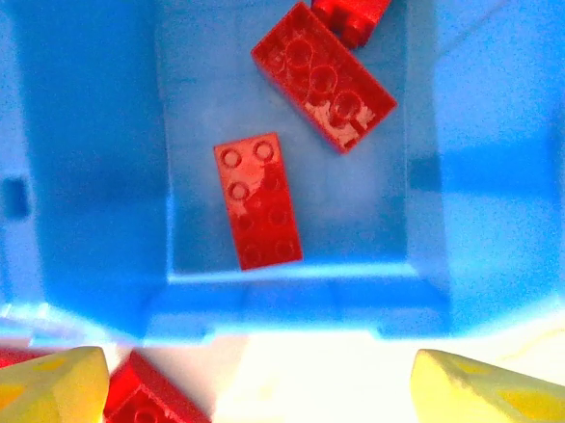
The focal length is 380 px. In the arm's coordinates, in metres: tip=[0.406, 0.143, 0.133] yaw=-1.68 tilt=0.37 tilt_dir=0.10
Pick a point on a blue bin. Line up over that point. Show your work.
Blue bin: pixel (199, 87)
Spot straight below the gripper: (273, 286)
Offset right in the image ≈ -0.041 m
Offset up in the image ≈ 0.097 m
Image right, in the arm's axes = (cos(yaw), sin(yaw)) = (cos(-1.68), sin(-1.68)) = (-0.109, -0.994)
Image up, in the arm's axes = (-sin(yaw), cos(yaw)) = (0.994, -0.109)
Move = offset right * image right + offset up * image up = -0.041 * (-0.109, -0.994) + 0.097 * (0.994, -0.109) = (0.101, 0.030) m
Goal = tip + move = (0.406, 0.143) + (0.101, 0.030) = (0.507, 0.173) m
Distance to move = sqrt(0.101^2 + 0.030^2) = 0.105 m
Already lined up (within 0.02 m)? 0.105 >= 0.02, so no
